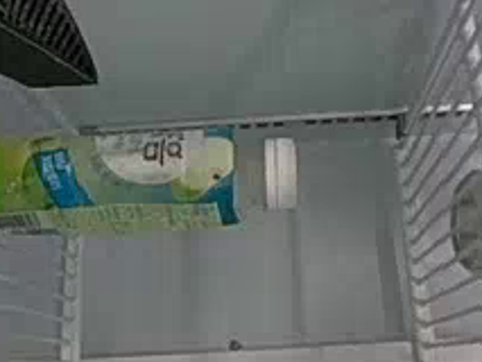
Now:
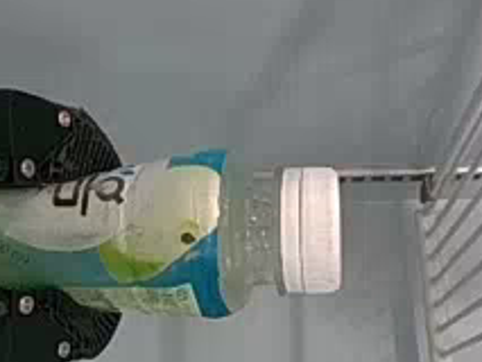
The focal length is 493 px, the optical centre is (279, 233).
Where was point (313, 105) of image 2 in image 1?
[306, 57]
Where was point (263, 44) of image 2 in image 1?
[267, 8]
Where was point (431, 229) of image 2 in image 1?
[404, 161]
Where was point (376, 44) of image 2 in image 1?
[358, 6]
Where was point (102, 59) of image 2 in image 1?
[134, 24]
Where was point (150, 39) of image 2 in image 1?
[175, 6]
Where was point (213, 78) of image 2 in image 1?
[225, 36]
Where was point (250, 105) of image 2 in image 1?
[254, 58]
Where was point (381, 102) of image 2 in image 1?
[362, 53]
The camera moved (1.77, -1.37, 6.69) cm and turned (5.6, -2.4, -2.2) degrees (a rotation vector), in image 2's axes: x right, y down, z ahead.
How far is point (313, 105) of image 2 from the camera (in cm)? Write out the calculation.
Match in image 1: (306, 57)
Lens distortion: small
Without the rotation = (306, 57) rotated by (-5.6, 2.4, 2.2) degrees = (331, 111)
Parallax in x = 331 - 313 = 18 px
Pixels from centre = 331 - 279 = 52 px
Depth = (focal length · move right - pixels from centre · move ahead) / parallax = (493 · 1.77 - 52 · 6.69) / 18 = (872.61 - 347.88) / 18 = 524.73 / 18 = 29.2 cm
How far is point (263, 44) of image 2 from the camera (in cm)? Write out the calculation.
Match in image 1: (267, 8)
Lens distortion: small
Without the rotation = (267, 8) rotated by (-5.6, 2.4, 2.2) degrees = (295, 64)
Parallax in x = 295 - 263 = 32 px
Pixels from centre = 295 - 279 = 16 px
Depth = (focal length · move right - pixels from centre · move ahead) / parallax = (493 · 1.77 - 16 · 6.69) / 32 = (872.61 - 107.04) / 32 = 765.57 / 32 = 23.9 cm
